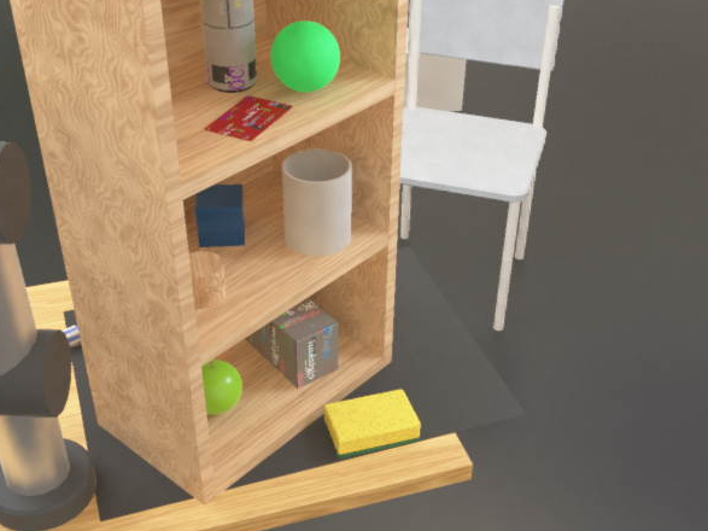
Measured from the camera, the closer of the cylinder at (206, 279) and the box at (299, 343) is the cylinder.
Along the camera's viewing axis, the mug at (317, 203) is 1.07 m out.
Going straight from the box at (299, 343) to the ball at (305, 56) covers 0.37 m.
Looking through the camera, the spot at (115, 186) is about 0.90 m away.
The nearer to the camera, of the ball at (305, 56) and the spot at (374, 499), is the ball at (305, 56).
